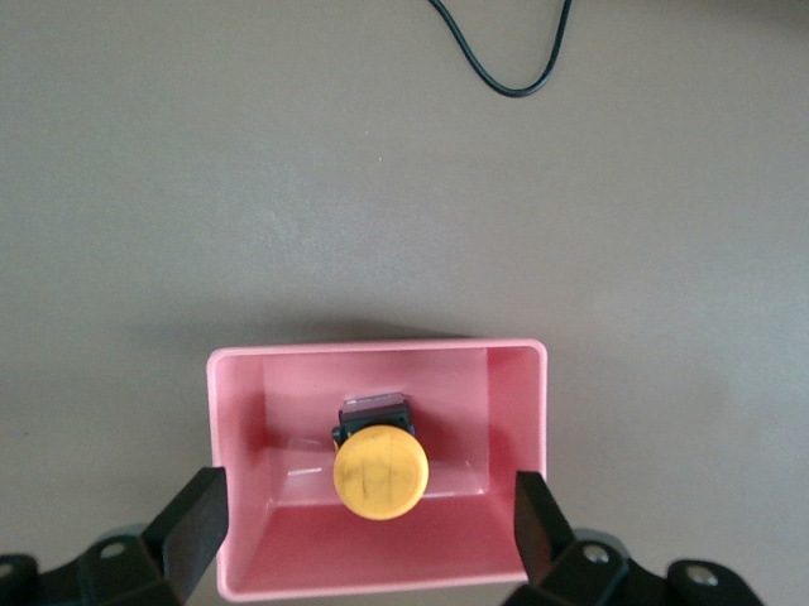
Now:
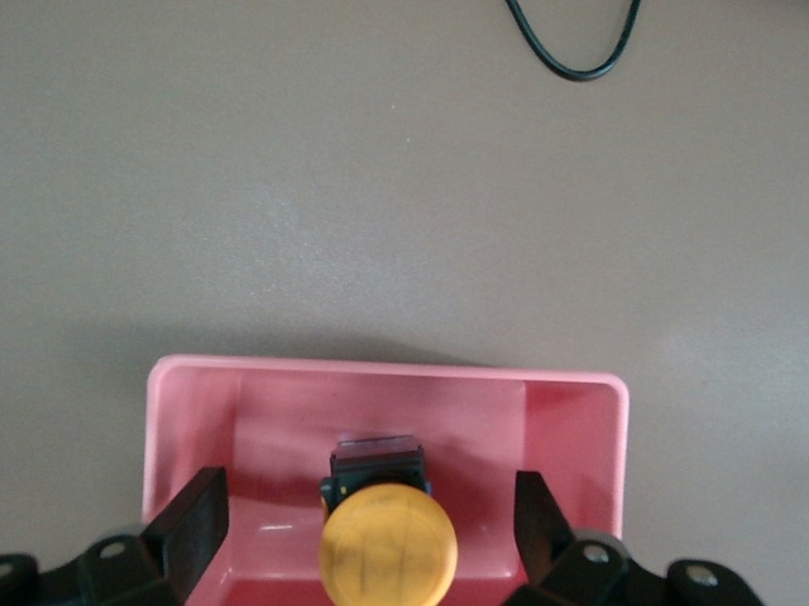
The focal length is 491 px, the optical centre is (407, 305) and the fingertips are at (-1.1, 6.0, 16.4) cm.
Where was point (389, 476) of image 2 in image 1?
[381, 421]
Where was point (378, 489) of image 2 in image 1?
[370, 429]
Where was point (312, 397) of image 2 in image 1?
[322, 368]
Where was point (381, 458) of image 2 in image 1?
[376, 410]
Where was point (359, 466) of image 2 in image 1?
[360, 417]
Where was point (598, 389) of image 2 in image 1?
[527, 350]
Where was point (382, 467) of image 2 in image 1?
[376, 416]
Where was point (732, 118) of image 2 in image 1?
[648, 116]
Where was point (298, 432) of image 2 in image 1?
[314, 394]
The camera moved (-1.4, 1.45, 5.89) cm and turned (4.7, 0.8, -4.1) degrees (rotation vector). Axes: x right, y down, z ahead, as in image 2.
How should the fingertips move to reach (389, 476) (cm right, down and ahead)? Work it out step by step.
In image 1: (381, 421)
Lens distortion: small
Without the rotation = (381, 421) rotated by (-4.7, -0.8, 4.1) degrees = (364, 462)
Disparity in x = 364 - 389 = -25 px
Pixels from centre = 364 - 407 = -43 px
Depth = (focal length * move right - pixels from centre * move ahead) / disparity = (491 * (-1.4) - (-43) * 5.89) / (-25) = (-687.4 - (-253.27)) / (-25) = -434.13 / (-25) = 17.4 cm
Right of the camera = (x - centre x) * depth / focal length = (389 - 407) * 17.4 / 491 = -0.6 cm
Down from the camera = (y - centre y) * depth / focal length = (476 - 305) * 17.4 / 491 = 6.1 cm
From the fingertips = (right, down, depth) - fingertips = (-0.6, 6.1, 17.4) - (-1.1, 6.0, 16.4) = (0.5, 0.1, 1.0) cm
Between the fingers? maybe
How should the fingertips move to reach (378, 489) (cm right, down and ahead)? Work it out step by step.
In image 1: (370, 429)
Lens distortion: small
Without the rotation = (370, 429) rotated by (-4.7, -0.8, 4.1) degrees = (352, 470)
Disparity in x = 352 - 378 = -26 px
Pixels from centre = 352 - 407 = -55 px
Depth = (focal length * move right - pixels from centre * move ahead) / disparity = (491 * (-1.4) - (-55) * 5.89) / (-26) = (-687.4 - (-323.95)) / (-26) = -363.45 / (-26) = 14.0 cm
Right of the camera = (x - centre x) * depth / focal length = (378 - 407) * 14.0 / 491 = -0.8 cm
Down from the camera = (y - centre y) * depth / focal length = (489 - 305) * 14.0 / 491 = 5.2 cm
From the fingertips = (right, down, depth) - fingertips = (-0.8, 5.2, 14.0) - (-1.1, 6.0, 16.4) = (0.3, -0.8, -2.4) cm
Between the fingers? yes
